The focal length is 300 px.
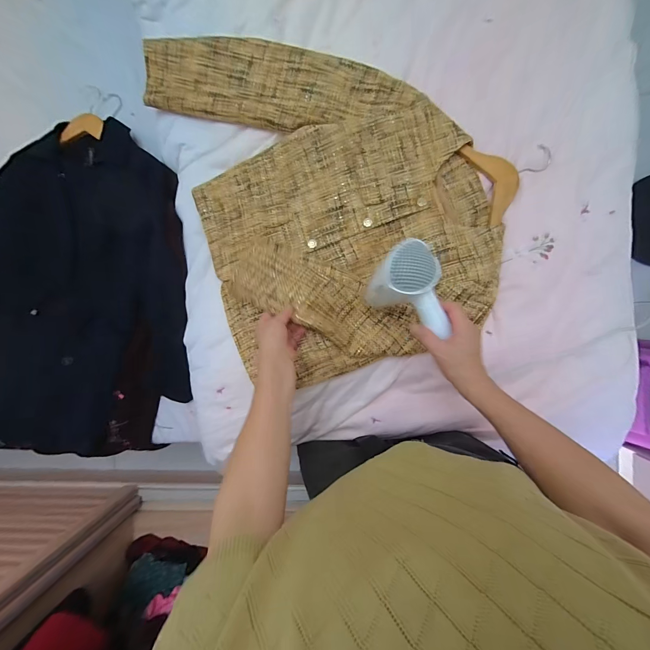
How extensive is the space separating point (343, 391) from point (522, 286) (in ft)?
1.298

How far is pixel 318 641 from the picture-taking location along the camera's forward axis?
16.0cm

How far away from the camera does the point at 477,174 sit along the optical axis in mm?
567

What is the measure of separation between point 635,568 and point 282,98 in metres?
0.712

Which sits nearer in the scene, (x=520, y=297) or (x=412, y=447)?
(x=412, y=447)

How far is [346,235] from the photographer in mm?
557

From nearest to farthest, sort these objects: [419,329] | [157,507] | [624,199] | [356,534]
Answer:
[356,534], [419,329], [624,199], [157,507]

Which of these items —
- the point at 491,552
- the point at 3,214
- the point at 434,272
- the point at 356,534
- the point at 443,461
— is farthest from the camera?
the point at 3,214

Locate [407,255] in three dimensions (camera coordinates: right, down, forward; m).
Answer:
(0.103, -0.087, 0.371)

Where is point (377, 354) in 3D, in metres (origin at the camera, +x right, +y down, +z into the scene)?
(0.098, 0.055, 0.555)

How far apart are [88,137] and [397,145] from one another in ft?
2.264

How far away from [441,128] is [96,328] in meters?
0.840

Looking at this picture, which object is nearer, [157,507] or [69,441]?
[69,441]

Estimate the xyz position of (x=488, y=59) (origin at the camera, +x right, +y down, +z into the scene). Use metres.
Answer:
(0.305, -0.496, 0.557)

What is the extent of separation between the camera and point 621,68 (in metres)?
0.528

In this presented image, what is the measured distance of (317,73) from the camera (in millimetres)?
530

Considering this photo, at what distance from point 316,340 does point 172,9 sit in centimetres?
70.6

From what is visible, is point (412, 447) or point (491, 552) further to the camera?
point (412, 447)

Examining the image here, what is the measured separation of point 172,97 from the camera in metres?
0.578

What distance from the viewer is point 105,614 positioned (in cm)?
103.5

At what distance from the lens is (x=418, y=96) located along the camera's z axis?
0.533 meters

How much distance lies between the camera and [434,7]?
1.845 ft

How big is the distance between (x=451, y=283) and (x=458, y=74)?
0.400m
